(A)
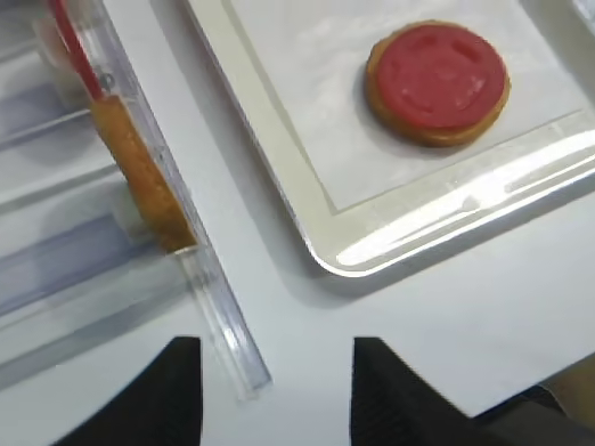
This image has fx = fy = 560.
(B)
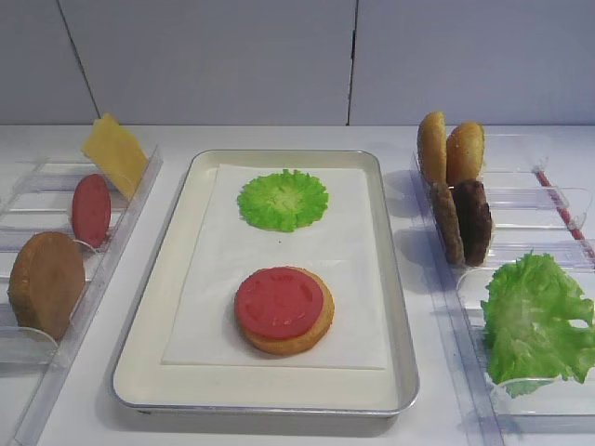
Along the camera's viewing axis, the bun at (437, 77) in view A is 37.9 centimetres out.
